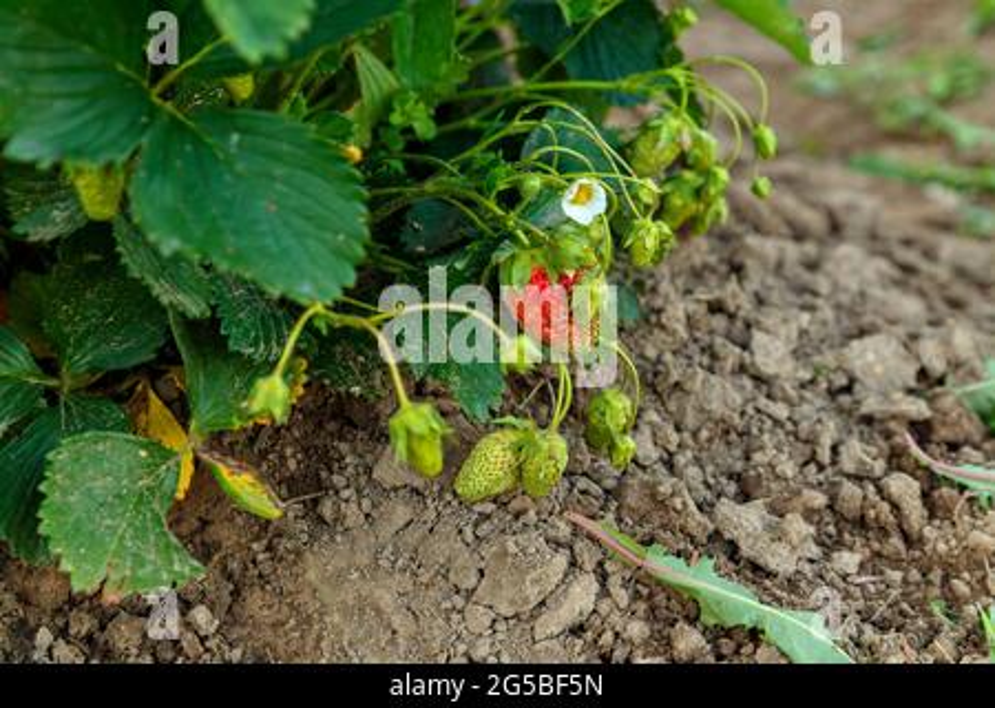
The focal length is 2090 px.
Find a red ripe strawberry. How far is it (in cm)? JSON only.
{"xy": [551, 308], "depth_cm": 68.5}
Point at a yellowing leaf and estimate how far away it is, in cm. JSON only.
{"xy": [164, 432], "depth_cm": 72.5}
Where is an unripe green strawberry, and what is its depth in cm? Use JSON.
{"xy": [491, 467], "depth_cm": 68.6}
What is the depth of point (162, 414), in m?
0.729
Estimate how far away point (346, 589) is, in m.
0.704
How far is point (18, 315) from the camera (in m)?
0.743
